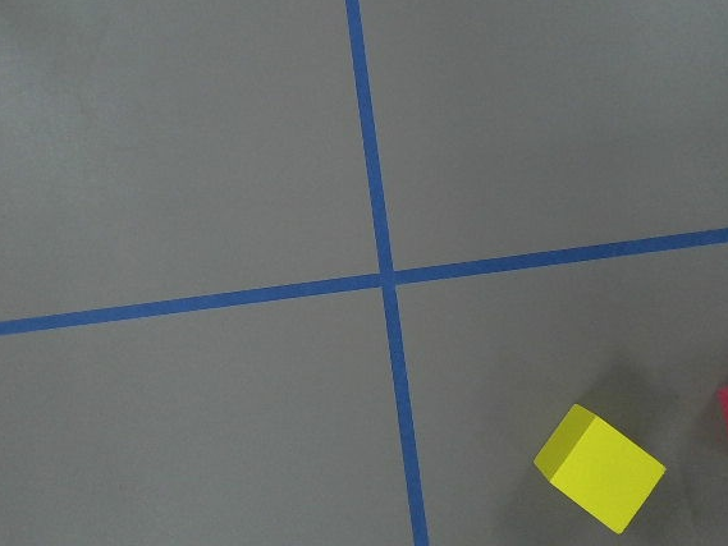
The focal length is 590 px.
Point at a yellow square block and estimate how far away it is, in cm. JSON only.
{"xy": [586, 457], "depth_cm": 35.7}
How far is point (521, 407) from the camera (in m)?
0.411
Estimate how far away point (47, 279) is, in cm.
44.5
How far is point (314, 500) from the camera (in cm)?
41.4
